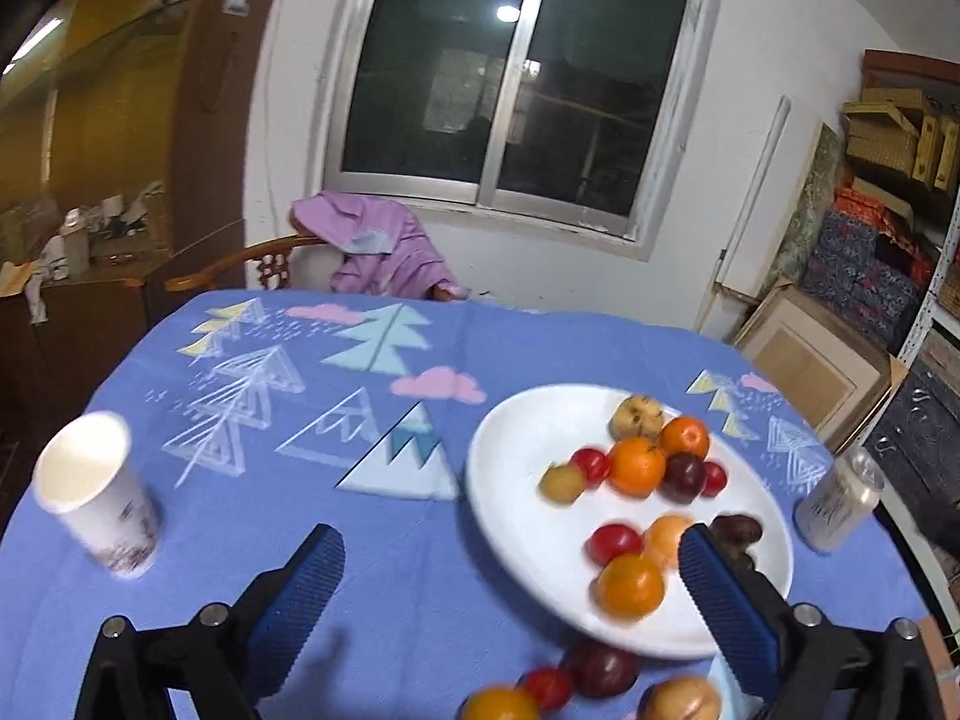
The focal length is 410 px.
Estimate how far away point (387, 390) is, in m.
0.359
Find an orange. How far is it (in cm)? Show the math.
Pixel: (636, 461)
Opposite edges: (635, 497), (639, 437)
Size in pixels = √((639 - 635)² + (497 - 437)²) = 60 px
Real size ≈ 4.5 cm
Distance from the camera = focal length · real size / size in pixels = 410 · 4.5 / 60 = 30.8 cm
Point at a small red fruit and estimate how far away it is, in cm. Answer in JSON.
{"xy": [592, 461], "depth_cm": 28.8}
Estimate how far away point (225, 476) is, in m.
0.245
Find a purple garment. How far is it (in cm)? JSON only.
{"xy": [355, 223], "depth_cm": 89.0}
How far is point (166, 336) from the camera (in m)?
0.343
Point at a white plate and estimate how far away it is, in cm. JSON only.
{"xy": [533, 431], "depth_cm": 32.9}
